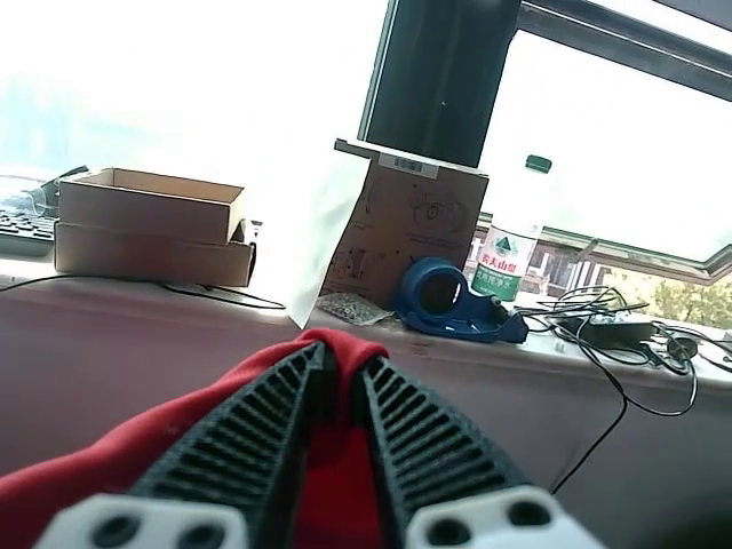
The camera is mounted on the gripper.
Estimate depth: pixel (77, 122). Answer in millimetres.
775
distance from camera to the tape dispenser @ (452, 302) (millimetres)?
633
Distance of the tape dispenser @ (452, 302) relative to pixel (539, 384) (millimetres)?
141
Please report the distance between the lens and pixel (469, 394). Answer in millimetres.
614
